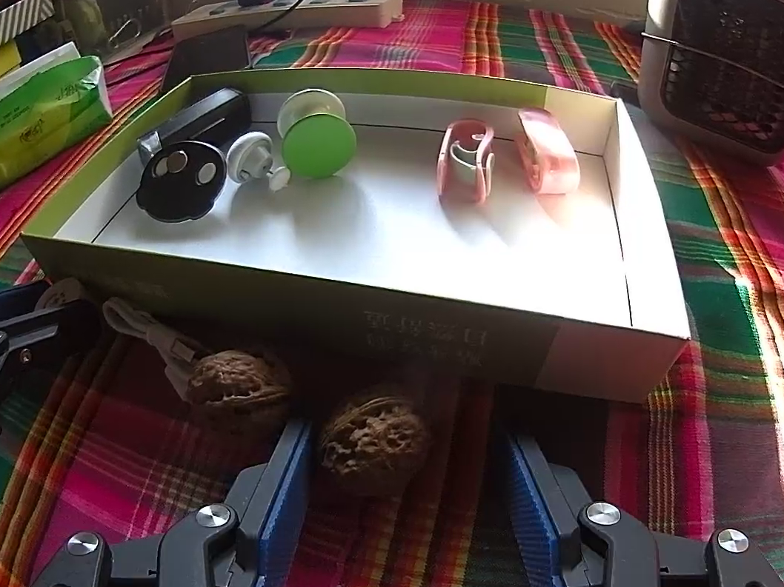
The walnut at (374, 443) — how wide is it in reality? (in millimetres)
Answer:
25mm
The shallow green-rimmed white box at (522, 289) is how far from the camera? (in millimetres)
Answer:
160mm
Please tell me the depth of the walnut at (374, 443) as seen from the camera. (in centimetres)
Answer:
10.4cm
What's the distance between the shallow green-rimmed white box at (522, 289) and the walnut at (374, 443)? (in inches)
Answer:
3.3in
